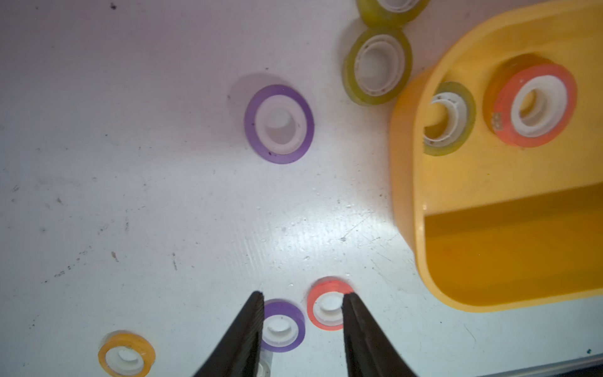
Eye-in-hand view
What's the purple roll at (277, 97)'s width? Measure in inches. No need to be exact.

2 inches.

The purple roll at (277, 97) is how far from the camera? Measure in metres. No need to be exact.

0.16 metres.

